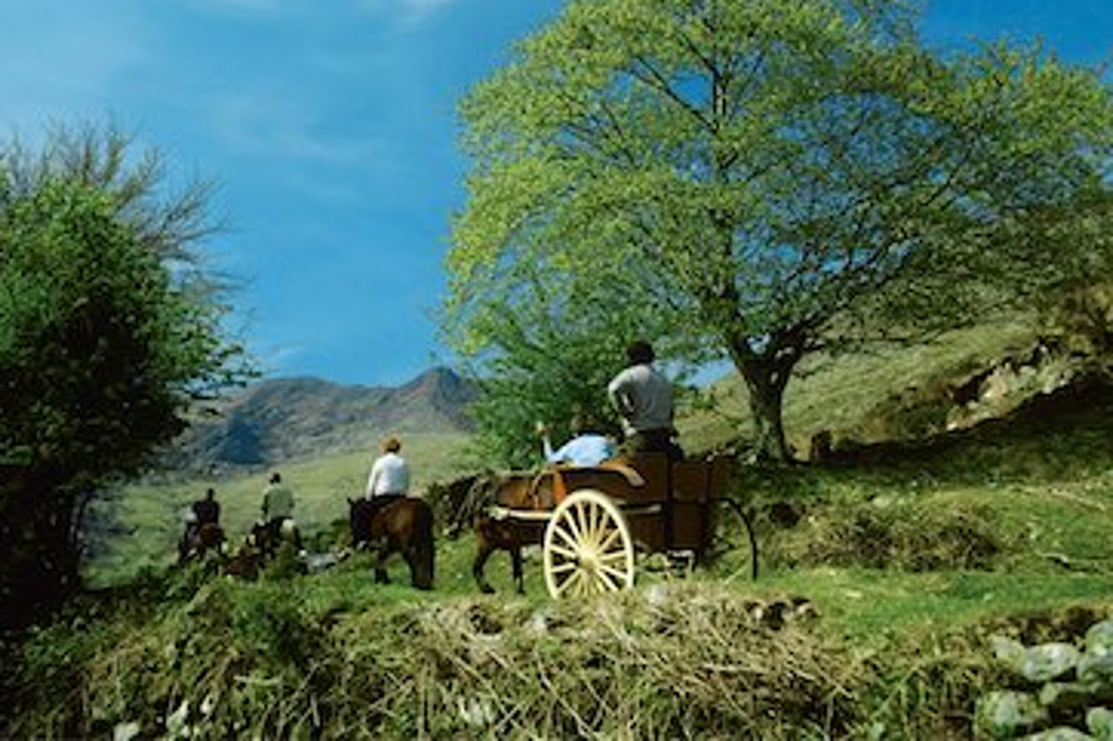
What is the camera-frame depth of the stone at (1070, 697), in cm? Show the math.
Edge pixels: (1038, 697), (1094, 697)
True span across the line of sight: about 38.5 cm
Span in the image = 1094 - 1038 = 56 px
Focal length: about 1200 px
Distance from the camera = focal length * true span / span in the image = 1200 * 38.5 / 56 = 825.0 cm
